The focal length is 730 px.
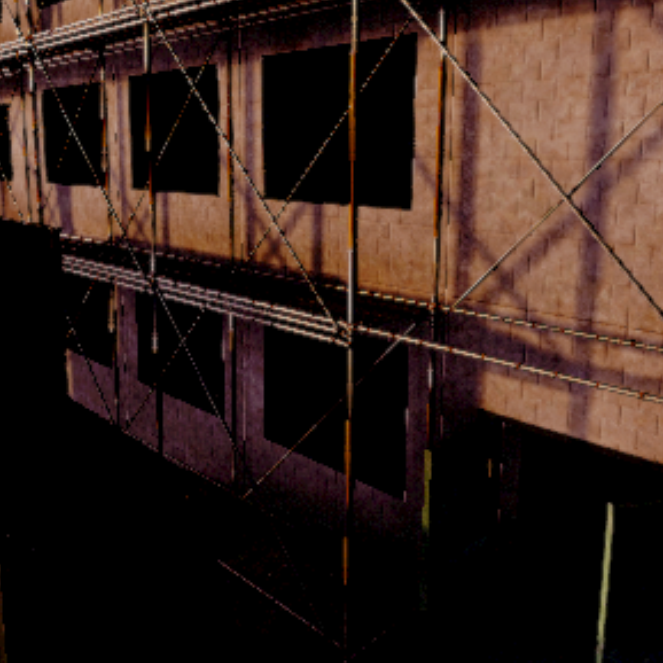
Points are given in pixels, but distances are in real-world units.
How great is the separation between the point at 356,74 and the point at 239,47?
4.47 m

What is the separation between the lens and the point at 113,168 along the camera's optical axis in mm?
14482

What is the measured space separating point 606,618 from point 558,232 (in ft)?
12.6

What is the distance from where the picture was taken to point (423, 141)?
30.3 ft

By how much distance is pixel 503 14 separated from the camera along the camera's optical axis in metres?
8.22

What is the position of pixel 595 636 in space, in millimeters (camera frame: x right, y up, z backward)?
(3074, -3606, -9692)

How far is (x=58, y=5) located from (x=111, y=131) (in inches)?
137

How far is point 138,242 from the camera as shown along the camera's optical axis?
14.3 m

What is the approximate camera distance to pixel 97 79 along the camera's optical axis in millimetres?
14359

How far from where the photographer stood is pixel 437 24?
8.79m

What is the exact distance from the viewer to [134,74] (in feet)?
44.0

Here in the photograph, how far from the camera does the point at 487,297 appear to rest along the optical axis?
29.7ft

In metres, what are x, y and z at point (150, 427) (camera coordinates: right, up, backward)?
(-3.83, -1.96, -15.11)

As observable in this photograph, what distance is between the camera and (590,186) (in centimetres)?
796

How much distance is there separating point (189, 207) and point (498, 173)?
6180 millimetres

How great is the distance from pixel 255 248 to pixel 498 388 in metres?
4.41

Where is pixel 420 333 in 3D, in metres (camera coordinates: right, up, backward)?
(1.10, 0.01, -9.82)

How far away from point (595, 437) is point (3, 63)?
1451 centimetres
